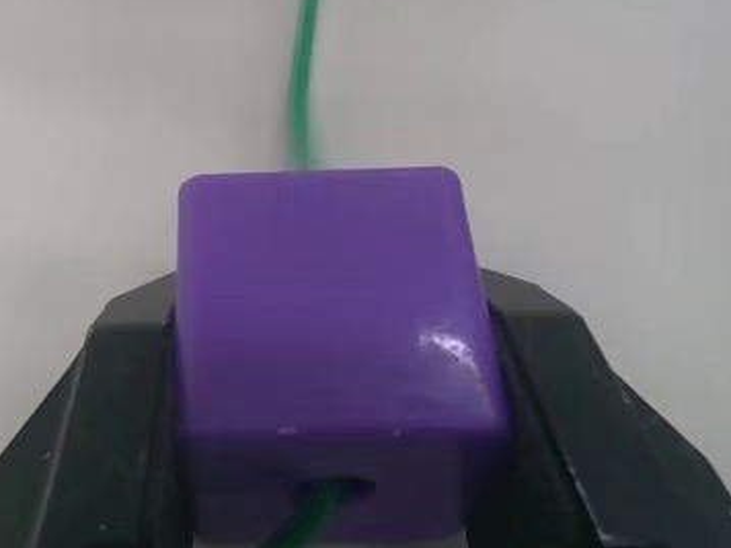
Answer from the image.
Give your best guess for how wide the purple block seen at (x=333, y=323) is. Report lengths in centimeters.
Approximately 3 cm.
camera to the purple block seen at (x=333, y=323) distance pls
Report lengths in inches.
Approximately 3 in.
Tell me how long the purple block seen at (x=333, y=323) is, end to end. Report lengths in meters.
Approximately 0.04 m.
